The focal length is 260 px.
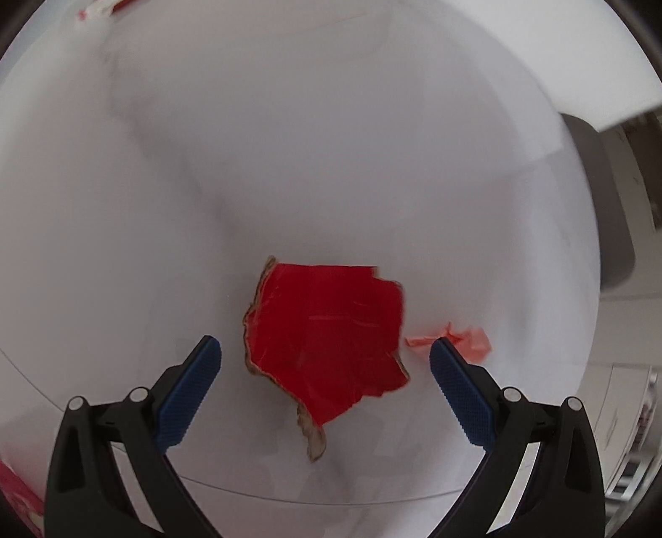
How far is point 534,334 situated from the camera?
203mm

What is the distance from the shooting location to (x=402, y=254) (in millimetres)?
160

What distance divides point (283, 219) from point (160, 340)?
0.095m

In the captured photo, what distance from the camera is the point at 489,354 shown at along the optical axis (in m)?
0.177

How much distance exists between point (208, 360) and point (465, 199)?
0.205 m

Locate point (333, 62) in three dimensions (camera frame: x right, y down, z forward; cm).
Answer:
(0.3, -16.8, 16.3)

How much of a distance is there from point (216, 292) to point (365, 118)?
15.2cm

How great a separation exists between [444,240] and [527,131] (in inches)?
10.82

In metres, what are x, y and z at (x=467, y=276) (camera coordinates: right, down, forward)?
(0.102, 0.006, 0.175)

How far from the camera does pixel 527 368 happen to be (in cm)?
19.6

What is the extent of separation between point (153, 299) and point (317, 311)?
8.8cm

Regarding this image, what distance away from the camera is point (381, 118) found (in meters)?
0.168

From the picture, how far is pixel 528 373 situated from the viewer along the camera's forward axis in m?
0.197

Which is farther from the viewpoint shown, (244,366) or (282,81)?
(282,81)

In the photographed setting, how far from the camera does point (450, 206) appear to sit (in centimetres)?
17.7

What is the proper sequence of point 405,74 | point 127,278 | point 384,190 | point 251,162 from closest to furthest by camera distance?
point 127,278 < point 251,162 < point 384,190 < point 405,74

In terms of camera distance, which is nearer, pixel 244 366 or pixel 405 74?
pixel 244 366

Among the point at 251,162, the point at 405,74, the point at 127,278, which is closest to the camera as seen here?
the point at 127,278

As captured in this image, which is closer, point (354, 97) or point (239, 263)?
point (239, 263)

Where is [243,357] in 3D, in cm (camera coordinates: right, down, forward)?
(-4.6, 4.6, 12.6)

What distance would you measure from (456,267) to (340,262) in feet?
0.294

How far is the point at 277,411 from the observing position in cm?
12.8

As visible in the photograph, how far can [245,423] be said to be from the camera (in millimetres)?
122
